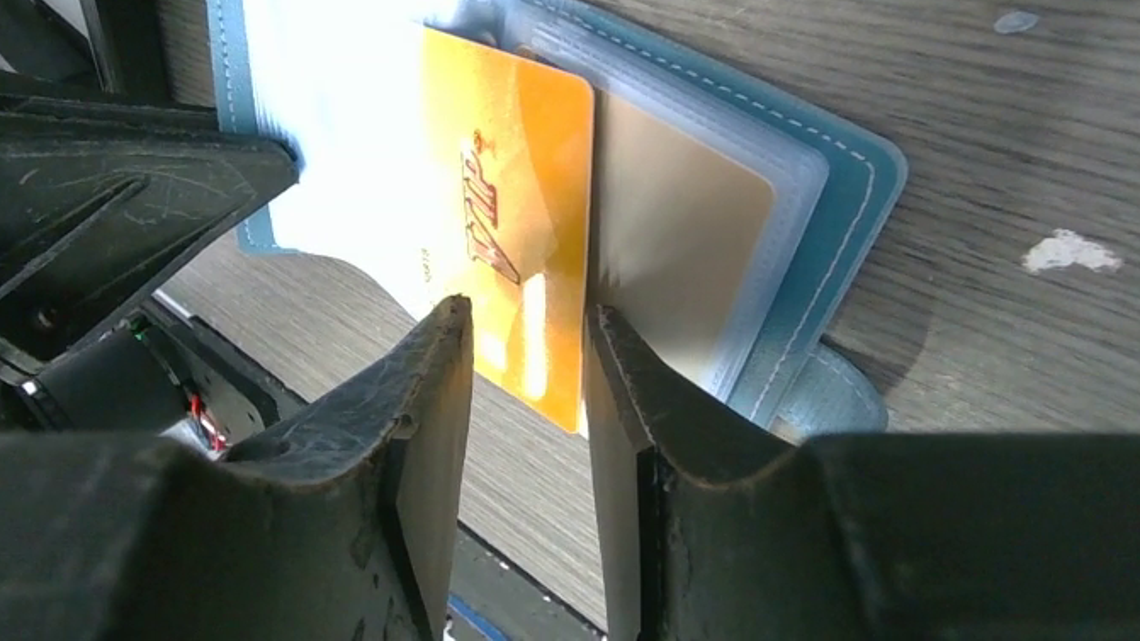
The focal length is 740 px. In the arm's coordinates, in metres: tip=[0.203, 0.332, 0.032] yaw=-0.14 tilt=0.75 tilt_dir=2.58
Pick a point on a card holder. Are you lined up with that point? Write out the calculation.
Card holder: pixel (790, 386)
Going straight down, the gripper lands at: (558, 295)
Offset right in the picture ≈ 0.048 m
Offset up in the picture ≈ -0.003 m
Picture right, in the arm's axes = (cos(yaw), sin(yaw)) = (cos(-0.14), sin(-0.14)) = (0.990, -0.140)
Picture up, in the arm's axes = (-sin(yaw), cos(yaw)) = (0.140, 0.990)
Move = offset right × picture right + offset up × picture up = 0.048 × (0.990, -0.140) + (-0.003) × (0.140, 0.990) = (0.047, -0.010) m
Target = tip + move = (0.203, 0.332) + (0.047, -0.010) = (0.250, 0.322) m
Distance to move = √(0.047² + (-0.010)²) = 0.048 m
Lined up (within 0.02 m)? 0.048 ≥ 0.02, so no
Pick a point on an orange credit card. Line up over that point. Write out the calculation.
Orange credit card: pixel (505, 106)
Going straight down, the gripper lands at: (558, 295)
Offset right in the picture ≈ -0.014 m
Offset up in the picture ≈ 0.038 m
Picture right, in the arm's axes = (cos(yaw), sin(yaw)) = (cos(-0.14), sin(-0.14)) = (0.990, -0.140)
Picture up, in the arm's axes = (-sin(yaw), cos(yaw)) = (0.140, 0.990)
Move = offset right × picture right + offset up × picture up = -0.014 × (0.990, -0.140) + 0.038 × (0.140, 0.990) = (-0.009, 0.040) m
Target = tip + move = (0.203, 0.332) + (-0.009, 0.040) = (0.194, 0.372) m
Distance to move = √((-0.009)² + 0.040²) = 0.041 m
Already lined up (within 0.02 m)? 0.041 ≥ 0.02, so no
